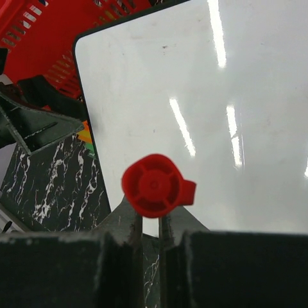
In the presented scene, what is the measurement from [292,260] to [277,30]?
213 millimetres

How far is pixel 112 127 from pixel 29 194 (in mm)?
426

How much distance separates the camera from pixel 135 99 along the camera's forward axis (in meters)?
0.31

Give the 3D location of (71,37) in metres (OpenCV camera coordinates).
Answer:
(-0.155, -0.217, 0.468)

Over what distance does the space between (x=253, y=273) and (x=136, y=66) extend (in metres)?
0.28

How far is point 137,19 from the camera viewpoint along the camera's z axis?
0.27m

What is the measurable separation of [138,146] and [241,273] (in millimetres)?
301

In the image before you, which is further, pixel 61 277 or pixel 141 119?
pixel 141 119

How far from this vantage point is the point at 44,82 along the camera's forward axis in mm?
415

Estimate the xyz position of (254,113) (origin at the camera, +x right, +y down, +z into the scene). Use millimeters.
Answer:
(91, -37, 227)

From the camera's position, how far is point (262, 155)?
23.5 cm

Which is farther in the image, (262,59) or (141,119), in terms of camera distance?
(141,119)

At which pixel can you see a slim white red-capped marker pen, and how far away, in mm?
[155, 186], 70 mm

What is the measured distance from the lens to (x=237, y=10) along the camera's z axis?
20.8 centimetres

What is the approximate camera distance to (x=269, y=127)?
0.22m

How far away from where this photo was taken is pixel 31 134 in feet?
1.11

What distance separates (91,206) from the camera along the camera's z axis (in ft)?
1.66

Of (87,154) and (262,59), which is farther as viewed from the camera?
(87,154)
